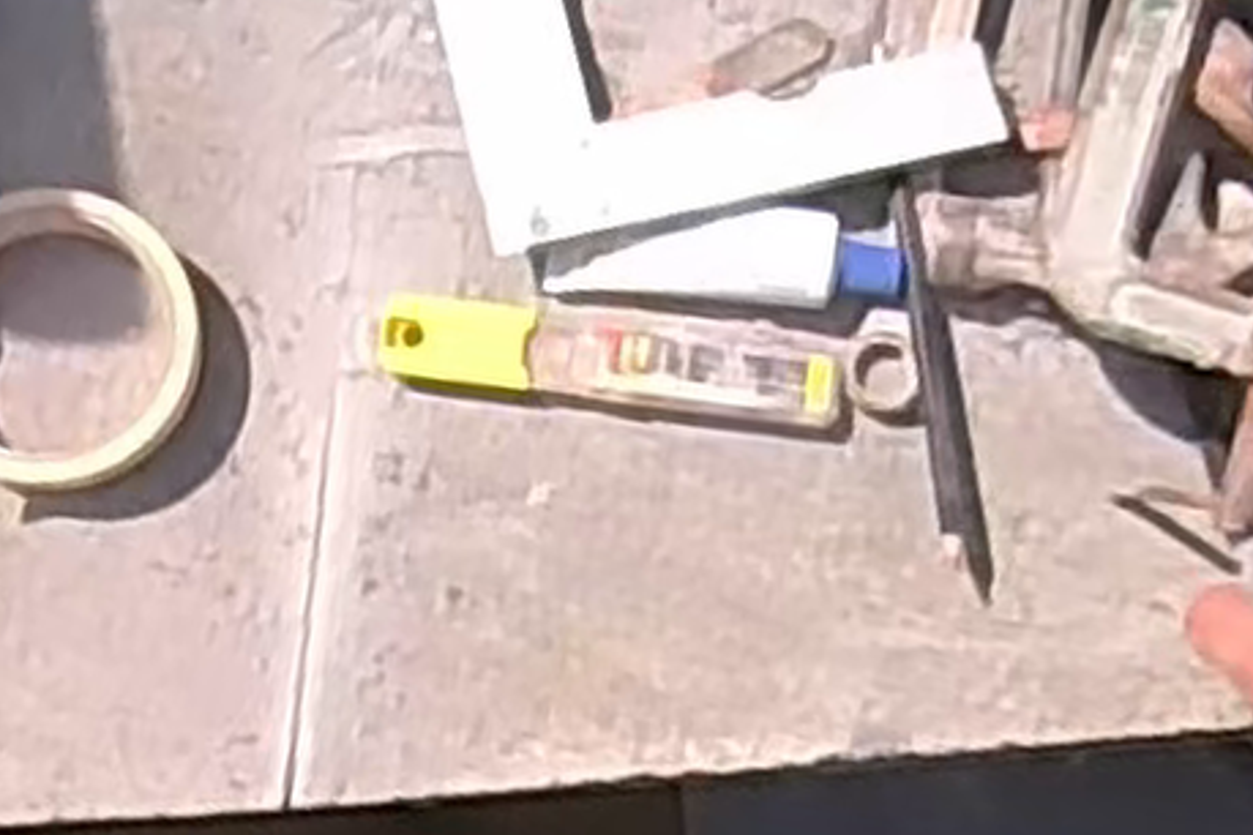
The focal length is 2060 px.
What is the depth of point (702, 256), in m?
0.653
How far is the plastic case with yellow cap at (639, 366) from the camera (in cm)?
66.2
